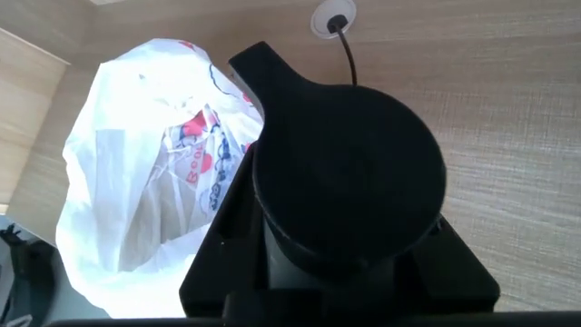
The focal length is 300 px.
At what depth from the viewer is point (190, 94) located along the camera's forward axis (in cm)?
35.0

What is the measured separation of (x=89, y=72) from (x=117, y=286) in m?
0.44

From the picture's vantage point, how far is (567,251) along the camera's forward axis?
8.21 inches

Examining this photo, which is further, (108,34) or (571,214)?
(108,34)

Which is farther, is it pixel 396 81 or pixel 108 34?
pixel 108 34

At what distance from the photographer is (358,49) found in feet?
1.09

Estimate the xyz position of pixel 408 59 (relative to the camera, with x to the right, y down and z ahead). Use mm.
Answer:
(125, -107, 304)

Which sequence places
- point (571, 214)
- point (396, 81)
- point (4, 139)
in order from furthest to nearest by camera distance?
1. point (4, 139)
2. point (396, 81)
3. point (571, 214)

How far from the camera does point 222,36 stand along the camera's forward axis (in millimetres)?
430

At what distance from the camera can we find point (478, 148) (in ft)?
0.83

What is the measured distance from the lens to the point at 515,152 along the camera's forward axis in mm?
241

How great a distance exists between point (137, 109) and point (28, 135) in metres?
0.41

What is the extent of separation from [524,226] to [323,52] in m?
0.26

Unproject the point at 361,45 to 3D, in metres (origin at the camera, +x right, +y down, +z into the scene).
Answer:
(0.084, -0.132, 0.332)

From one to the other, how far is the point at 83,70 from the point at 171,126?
35.3cm

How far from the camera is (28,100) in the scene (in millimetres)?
586

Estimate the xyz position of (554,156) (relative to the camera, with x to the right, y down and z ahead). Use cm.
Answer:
(21.1, -0.4, 22.9)

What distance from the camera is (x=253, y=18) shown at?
413 millimetres

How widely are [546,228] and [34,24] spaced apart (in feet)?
2.73

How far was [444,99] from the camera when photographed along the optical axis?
278 mm

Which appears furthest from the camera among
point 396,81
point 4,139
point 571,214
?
point 4,139

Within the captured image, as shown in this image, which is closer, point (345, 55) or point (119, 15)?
point (345, 55)

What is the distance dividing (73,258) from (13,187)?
0.39 metres
